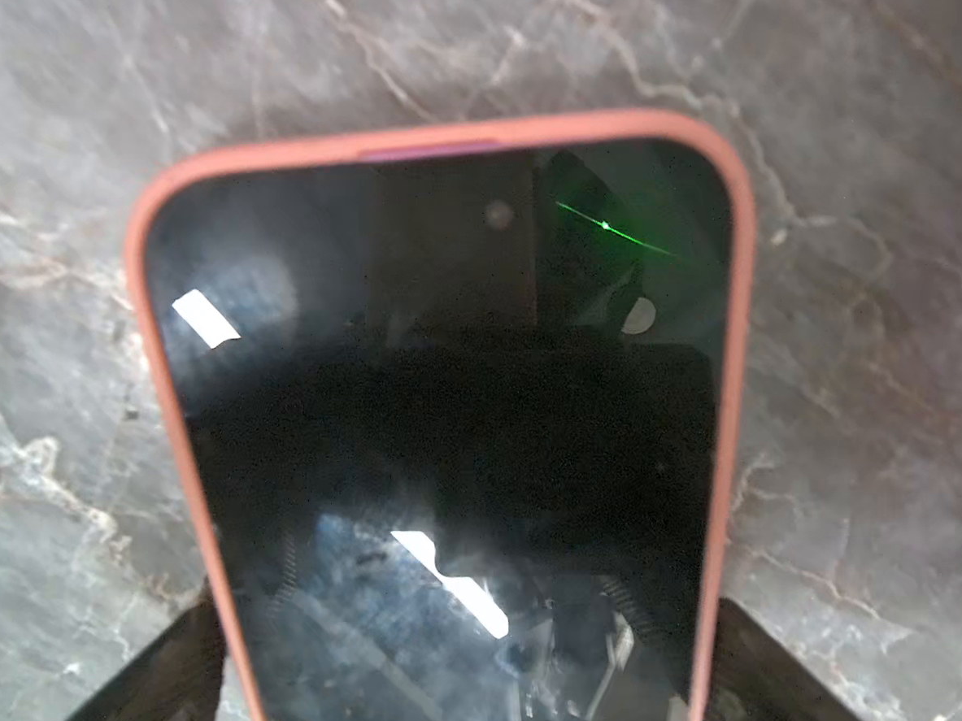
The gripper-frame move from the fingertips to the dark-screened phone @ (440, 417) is 0.00 meters left, 0.05 meters up and 0.00 meters back.
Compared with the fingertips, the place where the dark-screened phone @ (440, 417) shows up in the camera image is higher.
